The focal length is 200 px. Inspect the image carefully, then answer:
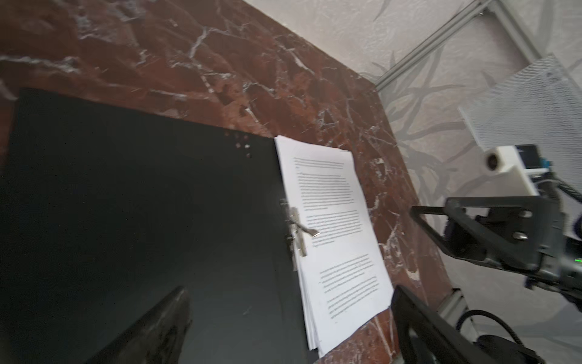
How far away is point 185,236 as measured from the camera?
0.720ft

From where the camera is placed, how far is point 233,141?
299mm

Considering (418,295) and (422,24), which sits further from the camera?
(422,24)

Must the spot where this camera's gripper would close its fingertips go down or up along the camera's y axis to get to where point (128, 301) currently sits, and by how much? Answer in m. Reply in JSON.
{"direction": "down", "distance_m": 0.046}

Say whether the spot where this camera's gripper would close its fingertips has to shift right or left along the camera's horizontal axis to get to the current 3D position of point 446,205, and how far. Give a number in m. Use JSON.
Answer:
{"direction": "right", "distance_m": 0.170}

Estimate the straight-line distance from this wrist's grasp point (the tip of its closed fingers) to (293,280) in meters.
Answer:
0.203

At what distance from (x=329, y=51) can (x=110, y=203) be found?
27.13 inches

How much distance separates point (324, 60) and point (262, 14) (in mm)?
208

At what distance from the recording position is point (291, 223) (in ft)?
1.022

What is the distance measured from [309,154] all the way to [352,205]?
13.9cm

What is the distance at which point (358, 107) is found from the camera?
63.2 centimetres

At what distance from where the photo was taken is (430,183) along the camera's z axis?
0.699m

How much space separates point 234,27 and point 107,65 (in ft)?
0.803

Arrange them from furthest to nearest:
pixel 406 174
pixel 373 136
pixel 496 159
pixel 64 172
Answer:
pixel 406 174 > pixel 373 136 > pixel 496 159 > pixel 64 172

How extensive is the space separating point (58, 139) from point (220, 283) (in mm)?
197

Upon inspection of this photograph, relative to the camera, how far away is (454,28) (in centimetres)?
64.4

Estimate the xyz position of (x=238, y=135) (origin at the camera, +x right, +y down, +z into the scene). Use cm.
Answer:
(-7.9, -6.5, 30.9)

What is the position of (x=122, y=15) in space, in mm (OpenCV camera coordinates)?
(-217, -200, 263)

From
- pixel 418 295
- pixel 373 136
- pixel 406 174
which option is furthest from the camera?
pixel 406 174

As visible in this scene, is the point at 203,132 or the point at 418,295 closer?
the point at 203,132

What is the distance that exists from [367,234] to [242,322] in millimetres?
299

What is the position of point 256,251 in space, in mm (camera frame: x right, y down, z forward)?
(-43, 84, 263)

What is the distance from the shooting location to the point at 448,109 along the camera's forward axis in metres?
0.669

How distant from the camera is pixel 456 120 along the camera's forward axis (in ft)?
2.140

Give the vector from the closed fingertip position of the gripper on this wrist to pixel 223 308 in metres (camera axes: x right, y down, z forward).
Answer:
(-0.071, 0.076, 0.124)

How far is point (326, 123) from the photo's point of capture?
482mm

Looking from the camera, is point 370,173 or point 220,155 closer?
point 220,155
